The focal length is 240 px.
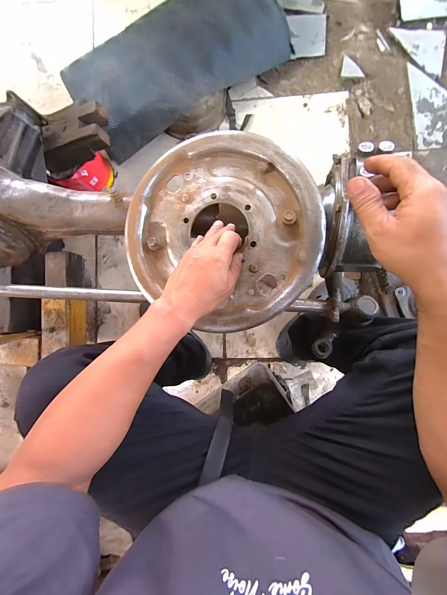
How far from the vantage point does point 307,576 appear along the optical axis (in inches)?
7.92

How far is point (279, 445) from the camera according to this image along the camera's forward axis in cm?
34.6

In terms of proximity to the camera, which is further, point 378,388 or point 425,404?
point 378,388

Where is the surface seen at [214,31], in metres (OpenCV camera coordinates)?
(-0.023, -0.670, 0.607)

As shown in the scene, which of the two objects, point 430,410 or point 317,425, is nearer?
point 430,410

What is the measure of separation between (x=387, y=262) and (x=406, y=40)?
2.983ft

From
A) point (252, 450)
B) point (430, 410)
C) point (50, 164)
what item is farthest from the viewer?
point (50, 164)

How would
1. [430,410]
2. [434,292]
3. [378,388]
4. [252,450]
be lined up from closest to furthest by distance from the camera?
1. [434,292]
2. [430,410]
3. [378,388]
4. [252,450]

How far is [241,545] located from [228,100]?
937 mm

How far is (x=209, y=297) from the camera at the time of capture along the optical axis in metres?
0.29

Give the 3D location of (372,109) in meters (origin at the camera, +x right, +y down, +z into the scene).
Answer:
(0.439, -0.553, 0.711)

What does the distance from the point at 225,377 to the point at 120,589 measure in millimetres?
534

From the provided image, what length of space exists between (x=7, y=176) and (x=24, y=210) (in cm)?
6.4

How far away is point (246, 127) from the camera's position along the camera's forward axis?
73.3 centimetres

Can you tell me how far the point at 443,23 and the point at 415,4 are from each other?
97mm

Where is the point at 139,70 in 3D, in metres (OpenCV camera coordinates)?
(-0.214, -0.579, 0.613)

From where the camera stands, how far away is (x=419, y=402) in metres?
0.24

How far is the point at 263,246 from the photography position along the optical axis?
0.36 metres

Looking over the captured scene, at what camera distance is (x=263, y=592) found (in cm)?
19.7

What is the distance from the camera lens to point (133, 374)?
261mm

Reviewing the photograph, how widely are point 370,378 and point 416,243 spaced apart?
0.20 m

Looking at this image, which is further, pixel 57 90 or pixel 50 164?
pixel 57 90

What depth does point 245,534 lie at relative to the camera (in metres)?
0.24
